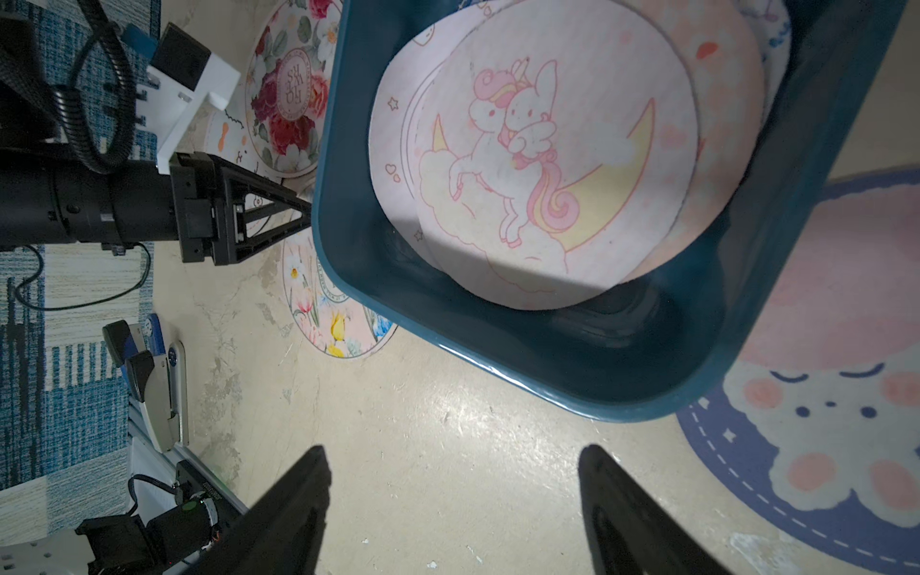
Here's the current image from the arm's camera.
The pale pink unicorn-and-moon coaster @ x=537, y=150 is located eighteen centimetres from the end effector's fingertips.
